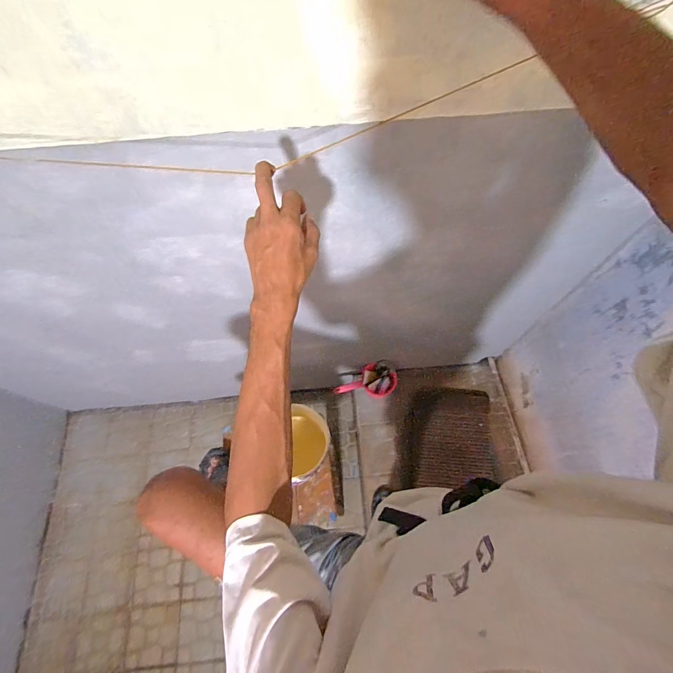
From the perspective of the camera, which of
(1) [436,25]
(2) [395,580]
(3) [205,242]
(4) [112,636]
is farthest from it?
(4) [112,636]

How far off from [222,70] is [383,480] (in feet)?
4.449

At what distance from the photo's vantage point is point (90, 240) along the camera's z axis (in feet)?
2.336

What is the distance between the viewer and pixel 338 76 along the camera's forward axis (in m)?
0.469

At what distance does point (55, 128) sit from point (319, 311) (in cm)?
70.0

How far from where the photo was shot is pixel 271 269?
0.390m

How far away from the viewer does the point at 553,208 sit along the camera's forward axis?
80.5cm

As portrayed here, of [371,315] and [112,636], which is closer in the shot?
[371,315]

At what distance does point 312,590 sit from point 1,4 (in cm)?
66.7

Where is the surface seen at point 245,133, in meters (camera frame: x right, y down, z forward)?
(-0.135, -0.304, 0.531)

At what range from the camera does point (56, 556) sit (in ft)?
4.998

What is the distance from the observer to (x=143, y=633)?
57.56 inches

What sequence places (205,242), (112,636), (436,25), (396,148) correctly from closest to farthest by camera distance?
(436,25) < (396,148) < (205,242) < (112,636)

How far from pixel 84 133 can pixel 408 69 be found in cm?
46.4

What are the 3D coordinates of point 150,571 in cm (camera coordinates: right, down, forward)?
(-81.2, 102.6, 154.7)

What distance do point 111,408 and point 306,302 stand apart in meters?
1.222

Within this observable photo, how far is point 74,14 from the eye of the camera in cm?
38.6

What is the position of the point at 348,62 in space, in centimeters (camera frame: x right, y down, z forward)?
(1.5, -35.1, 45.3)

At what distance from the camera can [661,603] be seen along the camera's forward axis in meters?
0.173

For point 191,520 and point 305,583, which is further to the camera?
point 191,520

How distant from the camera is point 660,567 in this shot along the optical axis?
0.603 feet

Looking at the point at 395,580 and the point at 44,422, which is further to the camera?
the point at 44,422

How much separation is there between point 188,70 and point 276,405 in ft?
1.431
